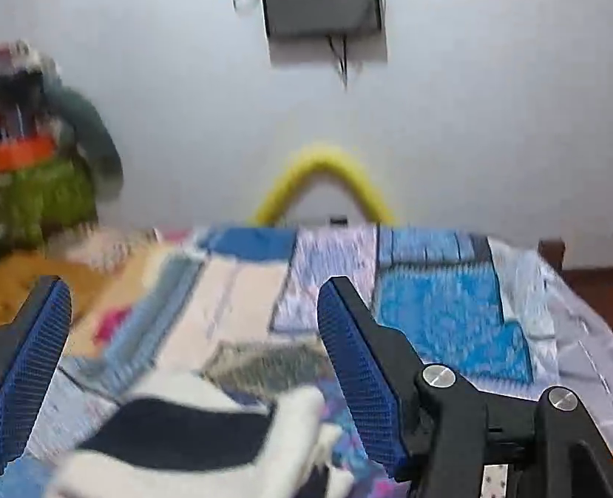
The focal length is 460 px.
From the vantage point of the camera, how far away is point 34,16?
1.58 metres

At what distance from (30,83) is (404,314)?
1.58m

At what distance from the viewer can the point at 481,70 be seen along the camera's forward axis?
1.44 meters

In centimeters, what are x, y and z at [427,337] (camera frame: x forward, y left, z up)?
(67.3, -18.7, -13.7)

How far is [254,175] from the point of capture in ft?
5.71

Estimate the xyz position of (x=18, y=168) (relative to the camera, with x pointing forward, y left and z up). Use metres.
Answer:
(1.394, 1.034, 0.272)

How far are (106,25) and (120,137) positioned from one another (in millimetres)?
484

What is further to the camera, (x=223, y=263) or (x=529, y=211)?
(x=529, y=211)

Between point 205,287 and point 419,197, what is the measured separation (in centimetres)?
105.2

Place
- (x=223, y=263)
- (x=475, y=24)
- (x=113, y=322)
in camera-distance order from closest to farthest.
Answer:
(x=113, y=322)
(x=223, y=263)
(x=475, y=24)

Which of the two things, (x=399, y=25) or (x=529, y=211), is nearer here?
(x=399, y=25)

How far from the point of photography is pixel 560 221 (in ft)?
5.31

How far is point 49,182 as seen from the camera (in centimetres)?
155.6

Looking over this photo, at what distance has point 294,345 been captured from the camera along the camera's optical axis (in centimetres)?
72.4

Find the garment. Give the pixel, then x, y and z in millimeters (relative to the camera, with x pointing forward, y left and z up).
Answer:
(199, 484), at (308, 69, -181)

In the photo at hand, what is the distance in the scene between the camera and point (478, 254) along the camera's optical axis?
0.83 meters

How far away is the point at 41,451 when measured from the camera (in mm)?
458

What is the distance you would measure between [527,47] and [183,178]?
4.708 ft
